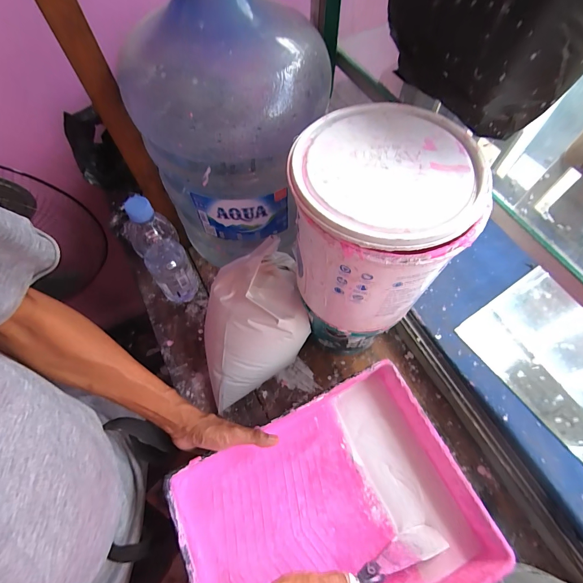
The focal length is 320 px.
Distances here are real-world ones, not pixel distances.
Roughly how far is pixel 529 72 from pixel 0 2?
0.680 m

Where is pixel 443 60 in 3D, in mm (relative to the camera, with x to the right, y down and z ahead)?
(161, -246, 340)

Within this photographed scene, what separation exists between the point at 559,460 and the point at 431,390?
0.605 feet

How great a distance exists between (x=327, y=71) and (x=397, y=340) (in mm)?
446

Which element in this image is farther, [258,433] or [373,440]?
[373,440]

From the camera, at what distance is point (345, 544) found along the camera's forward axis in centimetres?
41.8

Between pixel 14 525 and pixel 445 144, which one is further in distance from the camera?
pixel 445 144

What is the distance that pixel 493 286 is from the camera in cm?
61.4

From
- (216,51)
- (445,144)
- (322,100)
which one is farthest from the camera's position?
(322,100)

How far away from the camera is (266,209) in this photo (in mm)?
475

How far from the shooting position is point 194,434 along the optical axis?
15.76 inches

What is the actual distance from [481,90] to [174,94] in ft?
1.034

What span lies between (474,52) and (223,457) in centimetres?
54.9

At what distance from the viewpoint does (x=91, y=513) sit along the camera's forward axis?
11.22 inches

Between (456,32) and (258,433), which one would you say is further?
(258,433)

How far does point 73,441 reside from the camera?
0.960 feet

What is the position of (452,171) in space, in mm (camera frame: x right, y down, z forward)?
(147, -109, 292)

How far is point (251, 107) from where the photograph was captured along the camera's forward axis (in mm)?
336

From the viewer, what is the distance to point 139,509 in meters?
0.421

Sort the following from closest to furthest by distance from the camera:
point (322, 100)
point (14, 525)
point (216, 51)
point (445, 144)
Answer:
point (14, 525) < point (445, 144) < point (216, 51) < point (322, 100)

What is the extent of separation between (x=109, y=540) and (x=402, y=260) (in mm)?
389

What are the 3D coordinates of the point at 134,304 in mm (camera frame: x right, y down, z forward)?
(-548, 44, 1117)

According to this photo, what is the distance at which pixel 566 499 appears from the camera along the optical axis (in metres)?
0.420
